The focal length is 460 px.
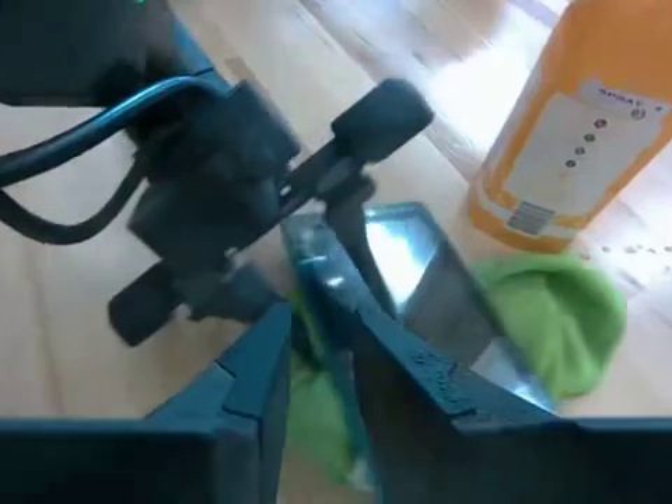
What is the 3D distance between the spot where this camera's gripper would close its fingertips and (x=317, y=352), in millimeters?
121

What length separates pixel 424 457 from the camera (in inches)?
2.63

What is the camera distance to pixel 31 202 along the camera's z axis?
0.32 m

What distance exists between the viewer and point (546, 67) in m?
0.24

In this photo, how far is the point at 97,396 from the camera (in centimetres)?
25.3

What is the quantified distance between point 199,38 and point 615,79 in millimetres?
361

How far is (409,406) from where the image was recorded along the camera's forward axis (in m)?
0.07

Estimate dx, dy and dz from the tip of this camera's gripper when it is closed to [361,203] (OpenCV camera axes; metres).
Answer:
(0.012, -0.041, 0.101)

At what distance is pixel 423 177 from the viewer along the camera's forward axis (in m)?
0.36

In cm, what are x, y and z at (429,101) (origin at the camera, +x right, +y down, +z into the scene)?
(8.1, -13.3, 41.1)

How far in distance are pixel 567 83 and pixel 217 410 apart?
0.24 meters

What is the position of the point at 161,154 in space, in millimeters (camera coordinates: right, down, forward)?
(-65, -36, 163)

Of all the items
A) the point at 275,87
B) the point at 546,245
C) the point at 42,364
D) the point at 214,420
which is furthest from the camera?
the point at 275,87

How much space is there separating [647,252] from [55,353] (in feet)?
1.33

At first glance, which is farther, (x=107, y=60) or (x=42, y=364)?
(x=42, y=364)

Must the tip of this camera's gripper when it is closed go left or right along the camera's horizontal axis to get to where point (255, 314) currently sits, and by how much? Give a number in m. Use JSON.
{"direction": "left", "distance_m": 0.040}

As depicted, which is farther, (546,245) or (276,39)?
(276,39)

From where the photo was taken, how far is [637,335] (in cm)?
30.7

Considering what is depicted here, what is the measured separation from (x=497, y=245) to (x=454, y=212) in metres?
0.04

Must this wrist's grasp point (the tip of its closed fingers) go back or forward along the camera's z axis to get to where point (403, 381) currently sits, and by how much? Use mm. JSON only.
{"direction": "back", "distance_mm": 36}

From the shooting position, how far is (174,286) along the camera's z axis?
0.662ft

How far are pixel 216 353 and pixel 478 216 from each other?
0.20 metres

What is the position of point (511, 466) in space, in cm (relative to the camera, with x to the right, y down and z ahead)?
(1.7, 2.2, 4.7)

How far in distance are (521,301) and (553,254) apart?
0.06 metres

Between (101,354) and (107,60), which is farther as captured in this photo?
(101,354)

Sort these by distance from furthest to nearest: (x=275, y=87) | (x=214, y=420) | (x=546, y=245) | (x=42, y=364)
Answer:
(x=275, y=87), (x=546, y=245), (x=42, y=364), (x=214, y=420)

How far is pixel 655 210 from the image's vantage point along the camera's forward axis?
1.198 feet
